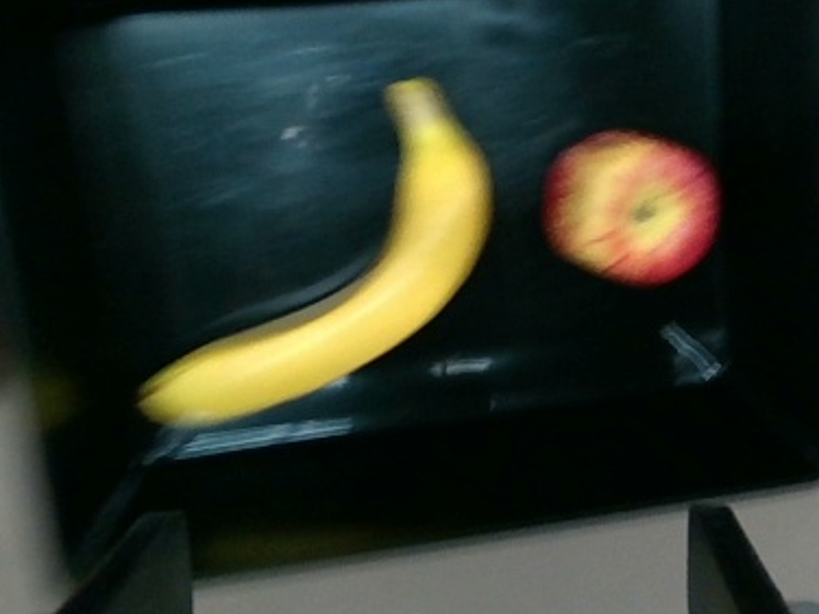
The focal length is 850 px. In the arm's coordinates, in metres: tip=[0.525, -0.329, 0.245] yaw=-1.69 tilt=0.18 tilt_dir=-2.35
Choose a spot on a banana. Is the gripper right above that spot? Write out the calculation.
Banana: at (349, 308)
Spot straight below the gripper: (402, 254)
Error right in the picture ≈ -0.024 m
Error up in the picture ≈ -0.024 m
Picture right, in the arm's axes = (cos(yaw), sin(yaw)) = (cos(-1.69), sin(-1.69)) = (-0.119, -0.993)
Picture up, in the arm's axes = (-sin(yaw), cos(yaw)) = (0.993, -0.119)
Move = error right × picture right + error up × picture up = -0.024 × (-0.119, -0.993) + (-0.024) × (0.993, -0.119) = (-0.021, 0.027) m
New position = tip + move = (0.525, -0.329) + (-0.021, 0.027) = (0.504, -0.302) m
Length of the move = √((-0.021)² + 0.027²) = 0.034 m
Lined up (within 0.02 m)? 0.034 ≥ 0.02, so no
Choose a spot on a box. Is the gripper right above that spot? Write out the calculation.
Box: at (807, 177)
Spot straight below the gripper: (402, 254)
Error right in the picture ≈ 0.169 m
Error up in the picture ≈ 0.033 m
Picture right, in the arm's axes = (cos(yaw), sin(yaw)) = (cos(-1.69), sin(-1.69)) = (-0.119, -0.993)
Picture up, in the arm's axes = (-sin(yaw), cos(yaw)) = (0.993, -0.119)
Move = error right × picture right + error up × picture up = 0.169 × (-0.119, -0.993) + 0.033 × (0.993, -0.119) = (0.013, -0.172) m
New position = tip + move = (0.525, -0.329) + (0.013, -0.172) = (0.538, -0.501) m
Length of the move = √(0.013² + (-0.172)²) = 0.172 m
Lined up (within 0.02 m)? 0.172 ≥ 0.02, so no
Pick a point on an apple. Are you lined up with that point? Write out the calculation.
Apple: at (632, 205)
Spot straight below the gripper: (402, 254)
Error right in the picture ≈ 0.098 m
Error up in the picture ≈ 0.022 m
Picture right, in the arm's axes = (cos(yaw), sin(yaw)) = (cos(-1.69), sin(-1.69)) = (-0.119, -0.993)
Picture up, in the arm's axes = (-sin(yaw), cos(yaw)) = (0.993, -0.119)
Move = error right × picture right + error up × picture up = 0.098 × (-0.119, -0.993) + 0.022 × (0.993, -0.119) = (0.010, -0.100) m
New position = tip + move = (0.525, -0.329) + (0.010, -0.100) = (0.535, -0.429) m
Length of the move = √(0.010² + (-0.100)²) = 0.100 m
Lined up (within 0.02 m)? 0.100 ≥ 0.02, so no
